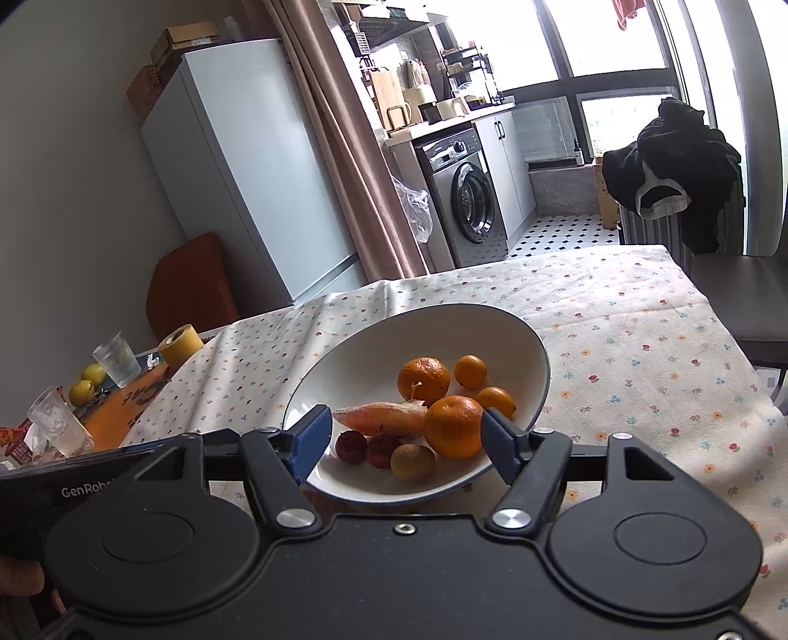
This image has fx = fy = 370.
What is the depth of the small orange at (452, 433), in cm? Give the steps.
Physical size ≈ 3.9 cm
Opposite edges: (451, 457), (454, 395)
Size in pixels = √((454 - 451)² + (457 - 395)²) = 62 px
Distance from the camera = focal length · physical size / size in pixels = 370 · 3.9 / 62 = 23.3 cm
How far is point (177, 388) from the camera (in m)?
0.466
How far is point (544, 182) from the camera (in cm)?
242.6
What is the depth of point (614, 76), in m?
1.716
